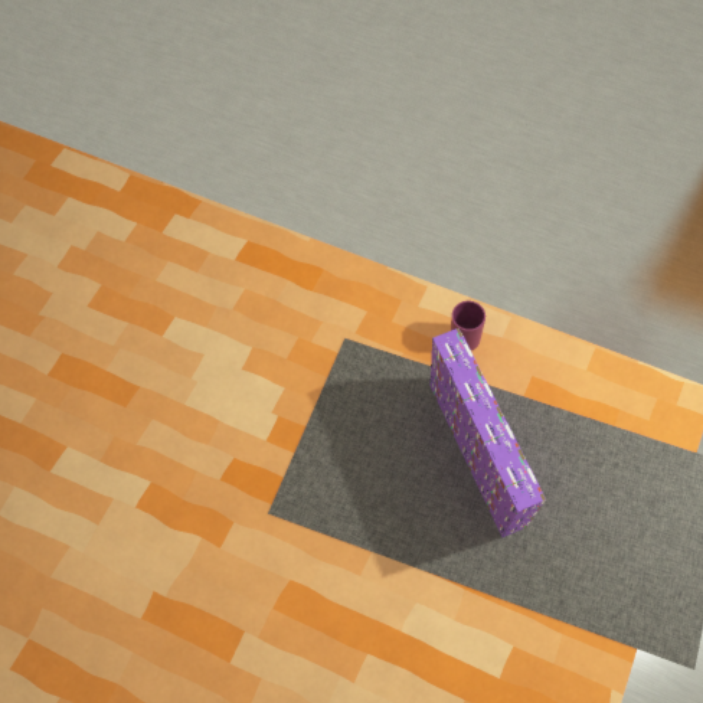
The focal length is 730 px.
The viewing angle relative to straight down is 26 deg.
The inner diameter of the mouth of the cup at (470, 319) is 1.8 inches.
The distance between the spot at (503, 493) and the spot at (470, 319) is 13.1 inches.
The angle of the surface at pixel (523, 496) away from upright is 90 deg.
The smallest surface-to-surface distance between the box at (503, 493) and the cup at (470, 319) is 1.8 inches.
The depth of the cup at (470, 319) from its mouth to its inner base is 2.8 inches.
